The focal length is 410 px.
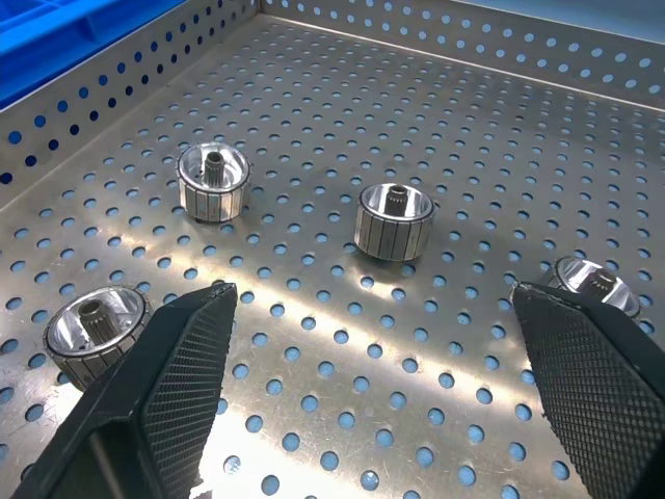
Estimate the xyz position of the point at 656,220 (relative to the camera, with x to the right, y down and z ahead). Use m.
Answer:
(0.195, -0.016, 0.239)

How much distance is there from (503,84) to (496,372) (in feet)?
0.810

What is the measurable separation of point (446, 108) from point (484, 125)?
0.101 feet

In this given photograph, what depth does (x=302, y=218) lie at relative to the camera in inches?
9.04

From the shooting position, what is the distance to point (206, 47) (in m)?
0.333

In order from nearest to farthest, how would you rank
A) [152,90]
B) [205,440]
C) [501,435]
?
[205,440], [501,435], [152,90]

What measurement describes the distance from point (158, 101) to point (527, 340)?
288 mm

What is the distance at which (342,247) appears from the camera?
0.715ft

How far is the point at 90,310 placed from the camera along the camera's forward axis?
0.511 ft

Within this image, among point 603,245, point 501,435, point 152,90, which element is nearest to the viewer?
point 501,435

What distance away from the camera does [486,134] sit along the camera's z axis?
285mm

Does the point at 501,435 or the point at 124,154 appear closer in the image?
the point at 501,435

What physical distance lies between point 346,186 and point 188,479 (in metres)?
0.194

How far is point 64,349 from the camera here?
0.144 metres

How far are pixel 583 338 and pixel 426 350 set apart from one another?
0.112m

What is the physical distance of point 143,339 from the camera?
2.73 inches

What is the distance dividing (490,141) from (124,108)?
0.251 meters

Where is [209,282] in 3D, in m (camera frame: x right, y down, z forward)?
(-0.057, 0.017, 0.201)

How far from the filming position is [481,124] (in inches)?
11.45

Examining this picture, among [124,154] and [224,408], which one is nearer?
[224,408]

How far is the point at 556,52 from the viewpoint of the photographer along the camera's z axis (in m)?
0.315

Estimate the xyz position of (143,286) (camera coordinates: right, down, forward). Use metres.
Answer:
(-0.088, 0.019, 0.199)
